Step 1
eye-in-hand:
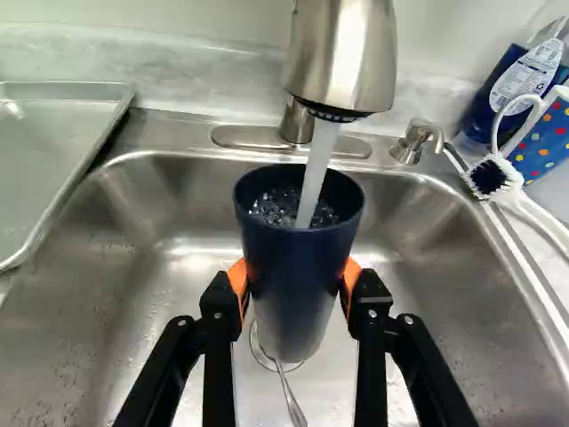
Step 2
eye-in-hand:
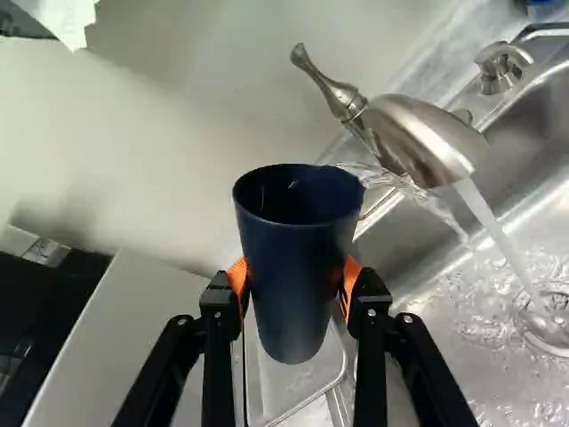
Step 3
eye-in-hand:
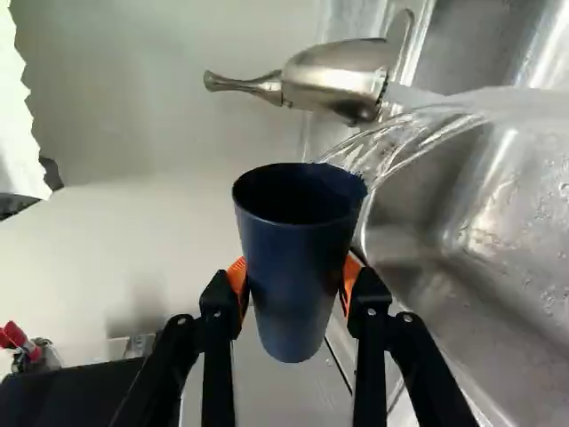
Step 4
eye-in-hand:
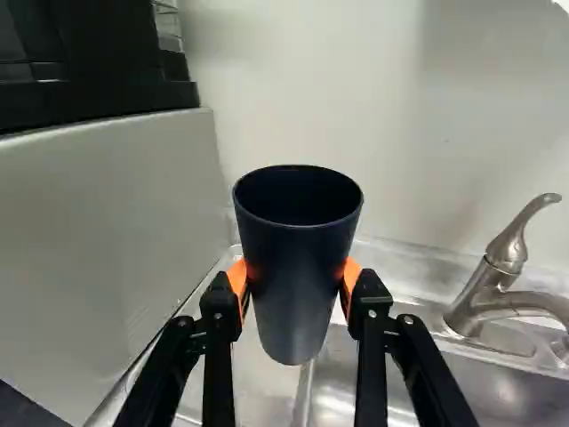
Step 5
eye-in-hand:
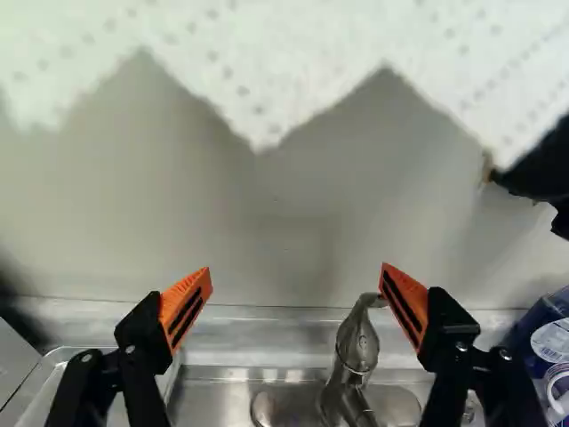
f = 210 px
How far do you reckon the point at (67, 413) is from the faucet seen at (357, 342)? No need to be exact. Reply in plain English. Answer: Straight line: 22 centimetres.
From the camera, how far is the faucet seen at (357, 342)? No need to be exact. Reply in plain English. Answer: The camera is 23 centimetres from the faucet seen at (357, 342).
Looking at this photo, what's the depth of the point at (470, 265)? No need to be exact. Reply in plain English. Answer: Close to 32 centimetres.
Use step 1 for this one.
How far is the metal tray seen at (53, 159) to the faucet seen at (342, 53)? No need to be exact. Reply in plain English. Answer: Somewhere around 37 centimetres.
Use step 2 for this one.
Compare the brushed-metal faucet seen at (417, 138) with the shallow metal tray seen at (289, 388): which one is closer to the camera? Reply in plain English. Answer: Going with the brushed-metal faucet.
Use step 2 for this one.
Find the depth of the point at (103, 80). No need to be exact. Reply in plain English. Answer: Close to 32 centimetres.
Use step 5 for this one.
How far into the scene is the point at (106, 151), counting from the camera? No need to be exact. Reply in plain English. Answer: Approximately 22 centimetres.
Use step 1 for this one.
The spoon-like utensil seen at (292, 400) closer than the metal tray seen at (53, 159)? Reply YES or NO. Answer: NO.
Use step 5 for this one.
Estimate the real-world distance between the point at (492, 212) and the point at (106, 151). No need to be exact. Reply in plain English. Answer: Around 46 centimetres.
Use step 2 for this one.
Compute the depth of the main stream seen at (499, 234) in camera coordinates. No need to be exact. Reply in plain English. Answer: I'd estimate 19 centimetres.
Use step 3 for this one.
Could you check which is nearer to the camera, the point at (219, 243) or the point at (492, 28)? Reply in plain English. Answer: The point at (492, 28), by the look of it.
